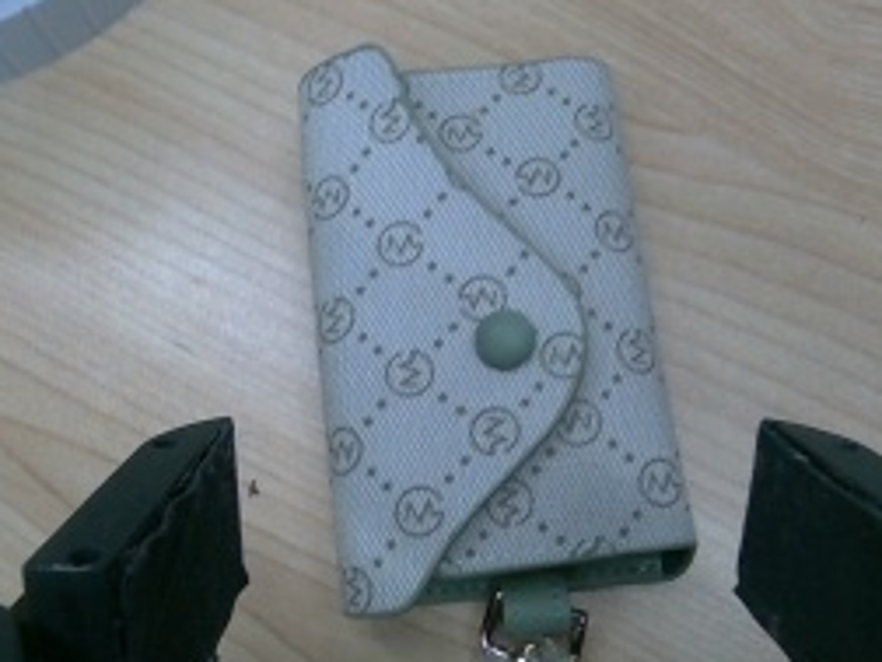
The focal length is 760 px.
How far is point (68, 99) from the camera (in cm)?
17.2
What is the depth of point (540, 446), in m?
0.132
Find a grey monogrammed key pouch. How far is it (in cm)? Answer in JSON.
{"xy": [495, 401], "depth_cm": 13.0}
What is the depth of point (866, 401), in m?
0.156
